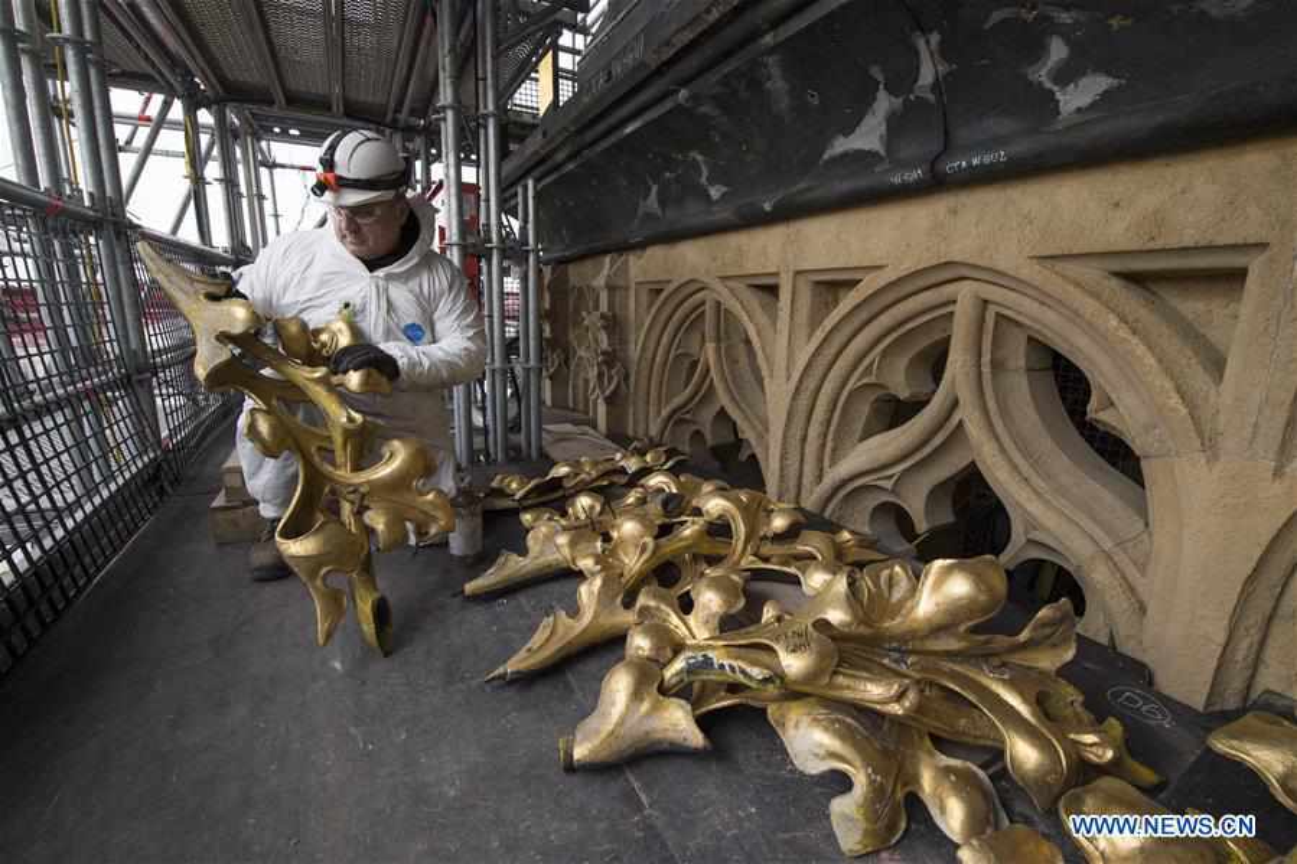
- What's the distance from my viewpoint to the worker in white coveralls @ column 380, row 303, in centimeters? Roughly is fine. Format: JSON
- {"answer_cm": 224}
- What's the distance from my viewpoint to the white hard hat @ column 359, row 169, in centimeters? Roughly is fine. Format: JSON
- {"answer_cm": 201}
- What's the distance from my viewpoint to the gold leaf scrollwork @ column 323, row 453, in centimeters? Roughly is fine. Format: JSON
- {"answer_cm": 170}
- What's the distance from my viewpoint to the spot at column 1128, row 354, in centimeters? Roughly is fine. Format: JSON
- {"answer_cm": 158}
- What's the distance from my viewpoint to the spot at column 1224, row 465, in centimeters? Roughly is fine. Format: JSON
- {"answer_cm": 143}
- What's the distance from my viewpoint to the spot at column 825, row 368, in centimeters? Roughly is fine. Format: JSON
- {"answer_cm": 237}
